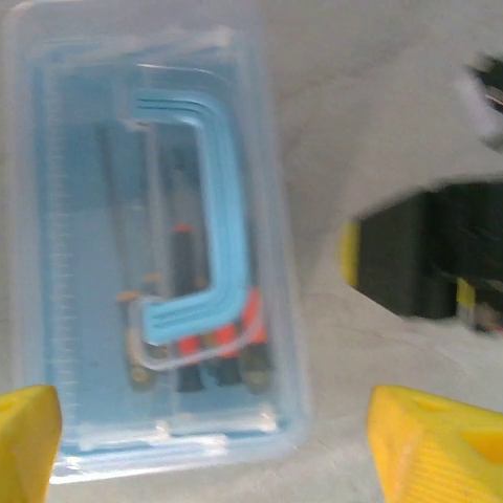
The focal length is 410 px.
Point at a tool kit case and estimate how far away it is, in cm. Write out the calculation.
Position in the image: (70, 314)
Opposite edges: (10, 246), (285, 213)
Apparent size = √((285 − 10)² + (246 − 213)²) = 277 px
Actual size ≈ 22.1 cm
Distance = focal length × actual size / apparent size = 410 × 22.1 / 277 = 32.7 cm
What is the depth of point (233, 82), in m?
0.269
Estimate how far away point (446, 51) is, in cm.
36.9
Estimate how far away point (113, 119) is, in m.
0.342
